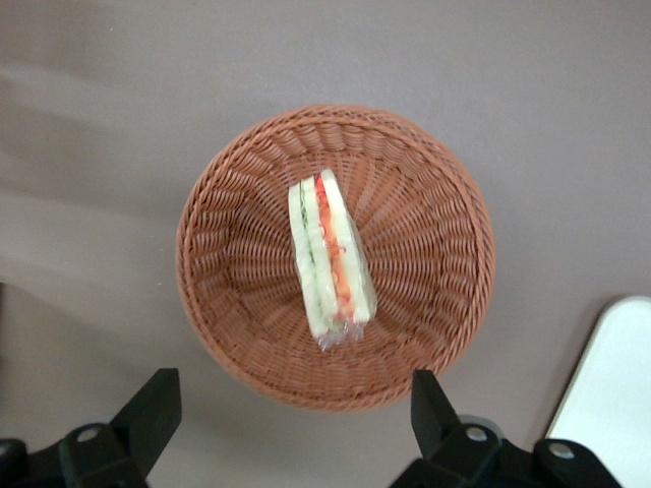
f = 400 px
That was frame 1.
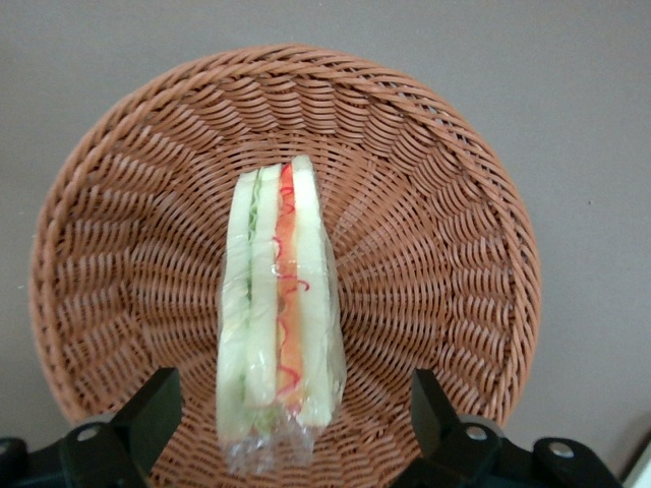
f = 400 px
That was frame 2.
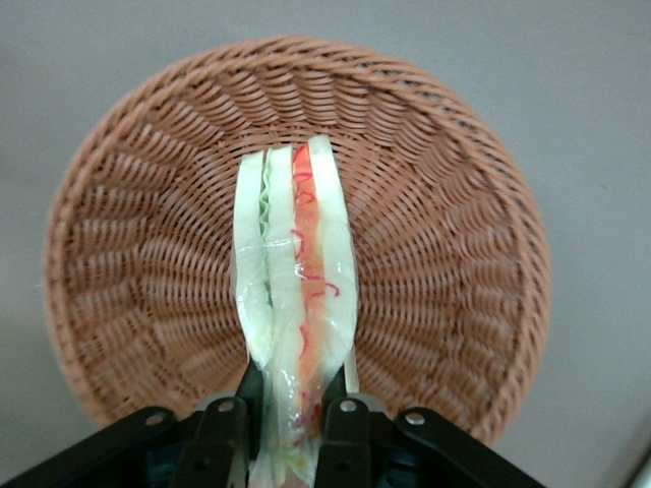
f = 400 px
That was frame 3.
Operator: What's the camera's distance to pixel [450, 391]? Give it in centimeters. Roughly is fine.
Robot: The distance between the camera and pixel [450, 391] comes out to 26 cm.
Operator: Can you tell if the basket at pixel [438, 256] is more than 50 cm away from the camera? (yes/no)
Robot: no
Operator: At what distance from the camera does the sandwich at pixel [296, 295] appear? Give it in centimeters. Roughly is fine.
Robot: Measured from the camera, the sandwich at pixel [296, 295] is 15 cm away.
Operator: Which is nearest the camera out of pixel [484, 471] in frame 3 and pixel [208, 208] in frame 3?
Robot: Of pixel [484, 471] in frame 3 and pixel [208, 208] in frame 3, the one in front from the camera's view is pixel [484, 471] in frame 3.
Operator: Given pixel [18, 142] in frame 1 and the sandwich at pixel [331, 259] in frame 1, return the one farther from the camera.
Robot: Between pixel [18, 142] in frame 1 and the sandwich at pixel [331, 259] in frame 1, the object deeper in the scene is pixel [18, 142] in frame 1.
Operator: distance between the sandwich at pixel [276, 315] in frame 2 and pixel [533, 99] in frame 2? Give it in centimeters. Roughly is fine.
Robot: The 3D distance between the sandwich at pixel [276, 315] in frame 2 and pixel [533, 99] in frame 2 comes to 23 cm.
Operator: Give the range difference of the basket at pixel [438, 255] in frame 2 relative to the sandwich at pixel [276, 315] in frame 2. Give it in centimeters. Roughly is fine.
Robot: Behind the sandwich at pixel [276, 315] in frame 2, at a greater camera distance, sits the basket at pixel [438, 255] in frame 2, by 10 cm.
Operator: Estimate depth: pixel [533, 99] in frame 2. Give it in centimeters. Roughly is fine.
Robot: The distance from the camera to pixel [533, 99] in frame 2 is 26 cm.
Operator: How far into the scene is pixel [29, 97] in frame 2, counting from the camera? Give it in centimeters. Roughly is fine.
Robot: Pixel [29, 97] in frame 2 lies at roughly 26 cm from the camera.
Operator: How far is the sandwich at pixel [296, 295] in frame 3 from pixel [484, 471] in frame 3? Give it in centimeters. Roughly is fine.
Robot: The 3D distance between the sandwich at pixel [296, 295] in frame 3 and pixel [484, 471] in frame 3 comes to 9 cm.
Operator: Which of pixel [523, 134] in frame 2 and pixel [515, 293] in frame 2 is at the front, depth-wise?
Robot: The nearer to the camera, of pixel [523, 134] in frame 2 and pixel [515, 293] in frame 2, is pixel [515, 293] in frame 2.
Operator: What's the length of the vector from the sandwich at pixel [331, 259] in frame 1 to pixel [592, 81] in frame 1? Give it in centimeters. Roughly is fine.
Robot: From the sandwich at pixel [331, 259] in frame 1 to pixel [592, 81] in frame 1 it is 30 cm.
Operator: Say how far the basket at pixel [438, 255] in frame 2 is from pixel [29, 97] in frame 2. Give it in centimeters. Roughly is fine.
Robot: The distance separating the basket at pixel [438, 255] in frame 2 and pixel [29, 97] in frame 2 is roughly 29 cm.
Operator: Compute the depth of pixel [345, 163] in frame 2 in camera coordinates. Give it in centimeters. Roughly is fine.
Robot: The camera sees pixel [345, 163] in frame 2 at a depth of 26 cm.
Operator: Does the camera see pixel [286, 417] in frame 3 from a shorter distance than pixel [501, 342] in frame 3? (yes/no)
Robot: yes
